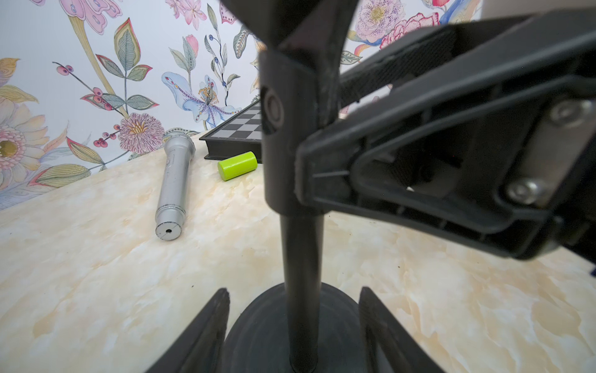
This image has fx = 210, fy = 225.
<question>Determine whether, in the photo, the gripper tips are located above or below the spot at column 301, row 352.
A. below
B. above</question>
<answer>B. above</answer>
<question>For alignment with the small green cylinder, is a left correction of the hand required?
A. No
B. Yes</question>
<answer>B. Yes</answer>
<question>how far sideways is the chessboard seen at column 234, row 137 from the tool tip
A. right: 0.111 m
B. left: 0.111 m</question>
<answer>B. left: 0.111 m</answer>
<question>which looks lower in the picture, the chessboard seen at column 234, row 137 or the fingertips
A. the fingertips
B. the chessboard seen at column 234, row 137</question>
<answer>A. the fingertips</answer>
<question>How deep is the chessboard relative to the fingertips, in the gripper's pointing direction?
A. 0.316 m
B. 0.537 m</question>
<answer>A. 0.316 m</answer>
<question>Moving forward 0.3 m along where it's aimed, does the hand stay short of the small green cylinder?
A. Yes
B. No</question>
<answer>B. No</answer>
